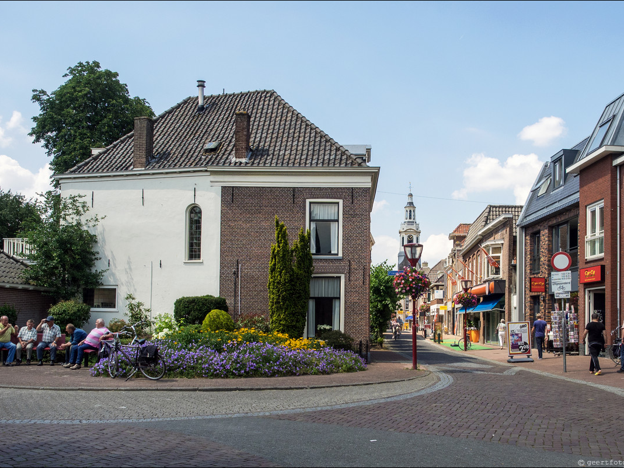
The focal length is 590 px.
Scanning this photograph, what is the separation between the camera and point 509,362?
21644 millimetres

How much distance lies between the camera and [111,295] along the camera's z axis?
914 inches

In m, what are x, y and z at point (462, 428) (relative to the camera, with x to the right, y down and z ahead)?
(2.08, 2.69, 8.19)

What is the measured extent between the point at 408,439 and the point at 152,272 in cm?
1714

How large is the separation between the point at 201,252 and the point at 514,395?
13.5 metres

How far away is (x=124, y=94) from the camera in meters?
31.8

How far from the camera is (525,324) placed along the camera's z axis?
73.5ft

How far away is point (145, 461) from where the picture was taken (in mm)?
5916

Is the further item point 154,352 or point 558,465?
point 154,352

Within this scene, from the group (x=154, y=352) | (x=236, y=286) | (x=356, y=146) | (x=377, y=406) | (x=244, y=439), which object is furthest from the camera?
(x=356, y=146)

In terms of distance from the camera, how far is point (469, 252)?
163 ft

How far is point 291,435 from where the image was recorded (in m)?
7.47

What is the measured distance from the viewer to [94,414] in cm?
885

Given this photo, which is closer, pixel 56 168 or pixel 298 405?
pixel 298 405

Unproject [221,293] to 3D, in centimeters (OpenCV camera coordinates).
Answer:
(-332, 220, 2190)

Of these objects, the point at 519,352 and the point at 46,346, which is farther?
the point at 519,352

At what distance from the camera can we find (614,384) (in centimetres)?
1372

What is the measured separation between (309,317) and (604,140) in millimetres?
12547

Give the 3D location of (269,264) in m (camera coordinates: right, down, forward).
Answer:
(-1.40, 1.02, 19.88)

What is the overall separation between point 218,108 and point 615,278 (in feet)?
56.9

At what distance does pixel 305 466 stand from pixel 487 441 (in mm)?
2626

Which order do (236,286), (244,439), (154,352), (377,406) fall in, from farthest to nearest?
(236,286), (154,352), (377,406), (244,439)

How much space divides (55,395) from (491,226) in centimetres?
3154
